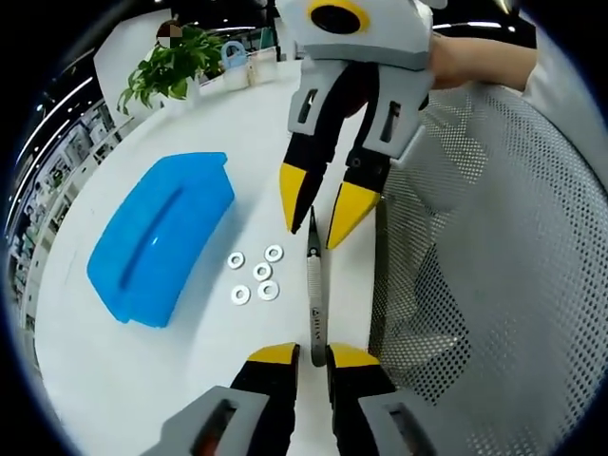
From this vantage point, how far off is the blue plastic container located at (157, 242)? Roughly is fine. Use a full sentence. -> The distance from the camera to the blue plastic container located at (157, 242) is 11 centimetres.
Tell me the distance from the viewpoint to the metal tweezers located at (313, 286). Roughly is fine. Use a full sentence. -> Looking through the camera, the metal tweezers located at (313, 286) is about 14 centimetres away.
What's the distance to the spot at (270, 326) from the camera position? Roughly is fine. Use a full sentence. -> Looking through the camera, the spot at (270, 326) is about 13 centimetres away.
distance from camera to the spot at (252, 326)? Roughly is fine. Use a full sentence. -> Seen from the camera, the spot at (252, 326) lies at a depth of 13 centimetres.
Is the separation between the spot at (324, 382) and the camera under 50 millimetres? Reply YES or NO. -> NO.
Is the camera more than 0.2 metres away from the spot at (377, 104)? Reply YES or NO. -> NO.
